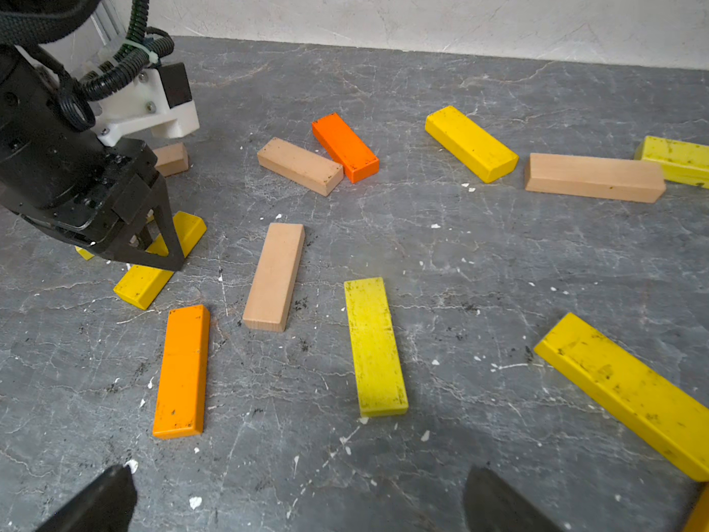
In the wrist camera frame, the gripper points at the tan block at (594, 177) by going up.
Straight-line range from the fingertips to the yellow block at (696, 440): 217mm.
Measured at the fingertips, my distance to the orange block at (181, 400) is 155mm.
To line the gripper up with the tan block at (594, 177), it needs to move 229mm to the right.
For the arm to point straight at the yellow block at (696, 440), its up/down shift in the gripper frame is 56mm down.
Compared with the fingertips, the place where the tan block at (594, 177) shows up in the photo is higher.
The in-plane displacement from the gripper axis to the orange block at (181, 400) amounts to 82mm to the left and 75mm down.
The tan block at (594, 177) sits 271mm from the camera.
